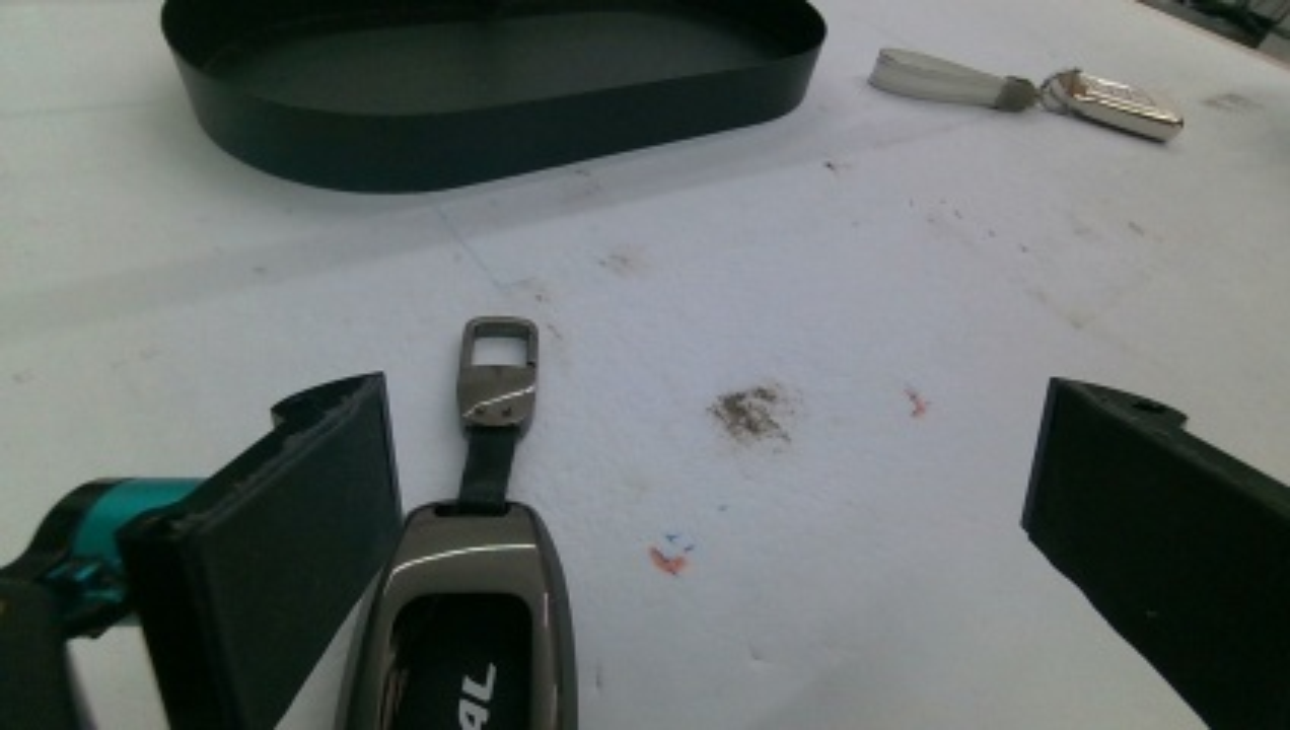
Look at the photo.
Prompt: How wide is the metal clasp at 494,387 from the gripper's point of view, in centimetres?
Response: That'd be about 2.0 centimetres.

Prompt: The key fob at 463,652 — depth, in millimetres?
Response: Its depth is about 127 millimetres.

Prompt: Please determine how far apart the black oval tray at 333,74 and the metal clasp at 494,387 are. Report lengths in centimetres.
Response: roughly 19.7 centimetres

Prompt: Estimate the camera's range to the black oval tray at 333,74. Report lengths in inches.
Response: Roughly 11.3 inches.

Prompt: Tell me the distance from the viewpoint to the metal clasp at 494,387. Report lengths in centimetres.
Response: Roughly 17.7 centimetres from the viewpoint.

